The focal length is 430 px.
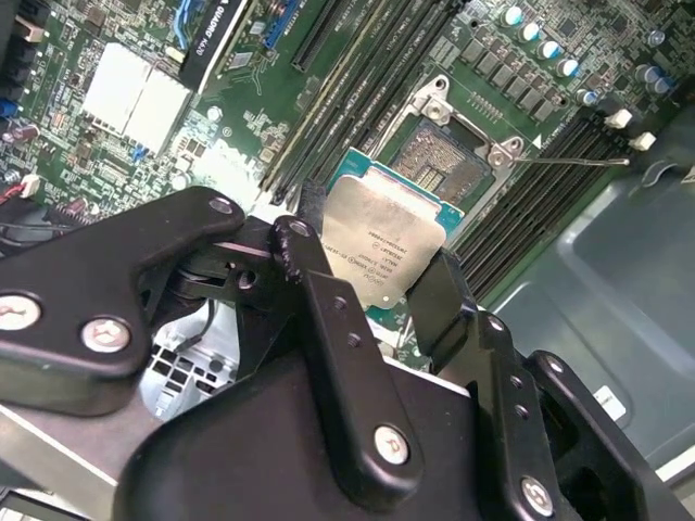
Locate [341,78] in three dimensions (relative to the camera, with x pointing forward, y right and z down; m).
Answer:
(0.230, -0.002, -0.097)

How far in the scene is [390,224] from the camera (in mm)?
141

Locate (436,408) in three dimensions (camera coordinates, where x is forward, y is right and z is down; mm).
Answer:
(83, 18, 29)

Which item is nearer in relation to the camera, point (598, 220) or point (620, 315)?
point (620, 315)

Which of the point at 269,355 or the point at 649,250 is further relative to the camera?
the point at 649,250

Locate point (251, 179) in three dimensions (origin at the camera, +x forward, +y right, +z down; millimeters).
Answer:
(256, -56, -47)

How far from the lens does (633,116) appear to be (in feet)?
0.748

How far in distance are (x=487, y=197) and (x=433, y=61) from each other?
3.32 inches

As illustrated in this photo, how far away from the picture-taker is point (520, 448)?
2.93 inches

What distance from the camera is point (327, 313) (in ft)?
0.264

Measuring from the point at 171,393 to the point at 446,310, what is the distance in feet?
0.769

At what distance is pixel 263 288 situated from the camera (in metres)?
0.106

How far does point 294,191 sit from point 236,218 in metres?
0.155

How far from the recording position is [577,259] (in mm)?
254

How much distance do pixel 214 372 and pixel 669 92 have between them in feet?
1.135

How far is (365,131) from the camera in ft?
0.792

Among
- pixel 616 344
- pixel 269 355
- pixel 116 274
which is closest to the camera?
pixel 116 274

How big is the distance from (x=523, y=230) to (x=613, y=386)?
0.108m

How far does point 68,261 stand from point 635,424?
205mm

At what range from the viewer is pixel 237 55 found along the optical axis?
0.572 ft

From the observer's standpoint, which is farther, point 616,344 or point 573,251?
point 573,251

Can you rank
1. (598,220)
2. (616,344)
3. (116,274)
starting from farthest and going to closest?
(598,220) → (616,344) → (116,274)

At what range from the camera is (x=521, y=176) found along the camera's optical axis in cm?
25.6
